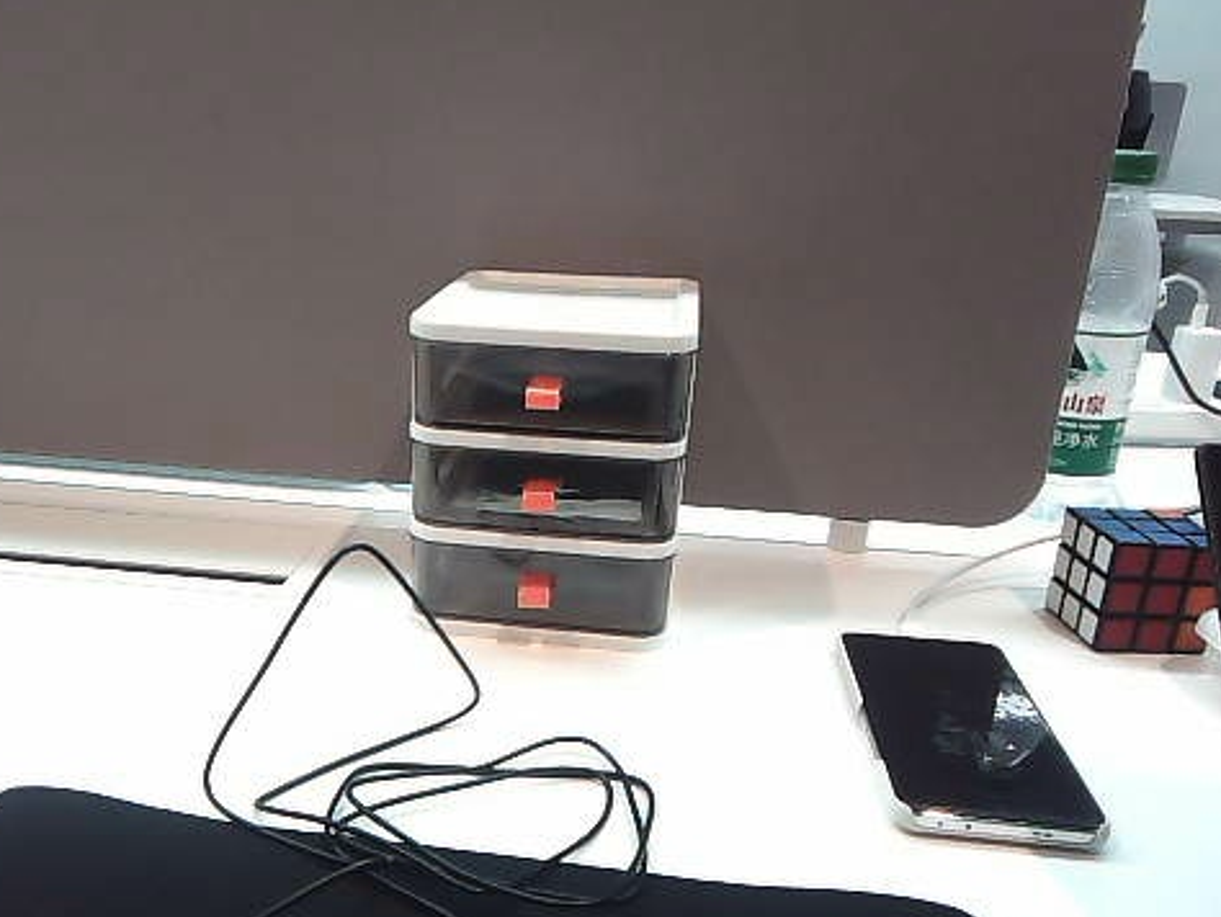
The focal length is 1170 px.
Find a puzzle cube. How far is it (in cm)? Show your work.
Pixel: (1132, 580)
Endpoints: (1130, 511), (1130, 652)
Span in the image = 652 - 511 = 141 px
Physical span ≈ 7.0 cm
Distance = focal length × physical span / span in the image = 1170 × 7.0 / 141 = 58.1 cm
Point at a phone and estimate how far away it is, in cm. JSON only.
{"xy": [972, 737], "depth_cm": 48.3}
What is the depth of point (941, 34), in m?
0.582
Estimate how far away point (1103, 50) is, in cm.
57.2
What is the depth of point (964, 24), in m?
0.579
